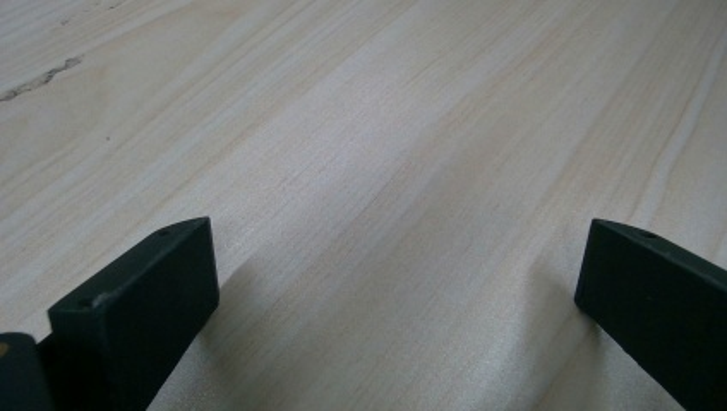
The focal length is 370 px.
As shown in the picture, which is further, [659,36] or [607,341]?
[659,36]

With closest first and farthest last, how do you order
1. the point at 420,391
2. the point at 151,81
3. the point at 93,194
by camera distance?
the point at 420,391 → the point at 93,194 → the point at 151,81

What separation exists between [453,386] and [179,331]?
0.065 meters

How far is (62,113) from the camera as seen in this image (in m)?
0.130

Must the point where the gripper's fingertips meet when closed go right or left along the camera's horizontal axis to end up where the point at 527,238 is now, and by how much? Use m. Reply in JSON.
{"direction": "right", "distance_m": 0.039}

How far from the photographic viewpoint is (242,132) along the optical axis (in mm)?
127

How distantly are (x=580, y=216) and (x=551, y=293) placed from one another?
0.090 ft

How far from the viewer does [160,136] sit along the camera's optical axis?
0.126m

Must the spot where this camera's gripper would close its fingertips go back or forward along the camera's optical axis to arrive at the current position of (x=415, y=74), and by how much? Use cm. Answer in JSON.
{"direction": "forward", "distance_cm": 2.5}

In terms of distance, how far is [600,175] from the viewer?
0.120 meters

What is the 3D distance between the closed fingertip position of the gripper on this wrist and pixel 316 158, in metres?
0.035

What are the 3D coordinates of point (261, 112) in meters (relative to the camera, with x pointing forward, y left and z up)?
(0.131, 0.036, 0.033)

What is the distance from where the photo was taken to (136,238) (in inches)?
4.32

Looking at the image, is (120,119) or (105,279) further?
(120,119)

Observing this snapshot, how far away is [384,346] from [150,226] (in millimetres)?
78

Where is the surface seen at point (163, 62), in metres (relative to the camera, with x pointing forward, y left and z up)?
(0.141, 0.076, 0.055)

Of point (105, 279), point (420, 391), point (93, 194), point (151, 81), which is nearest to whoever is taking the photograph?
point (105, 279)

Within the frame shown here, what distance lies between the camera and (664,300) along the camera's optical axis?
0.068 m

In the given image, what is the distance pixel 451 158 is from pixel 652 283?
6.6 centimetres

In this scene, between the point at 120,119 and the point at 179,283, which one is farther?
the point at 120,119

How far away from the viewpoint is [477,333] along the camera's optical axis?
0.098 metres

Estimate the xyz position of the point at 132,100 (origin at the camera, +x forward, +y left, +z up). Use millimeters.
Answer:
(133, 83, 38)

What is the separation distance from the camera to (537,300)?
0.102 m

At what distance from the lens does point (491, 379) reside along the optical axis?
9.3 centimetres

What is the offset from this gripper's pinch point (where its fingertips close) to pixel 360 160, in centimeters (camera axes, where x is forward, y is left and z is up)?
(0.9, 1.0, 2.2)

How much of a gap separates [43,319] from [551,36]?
195 mm

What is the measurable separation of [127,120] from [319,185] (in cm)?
7.3
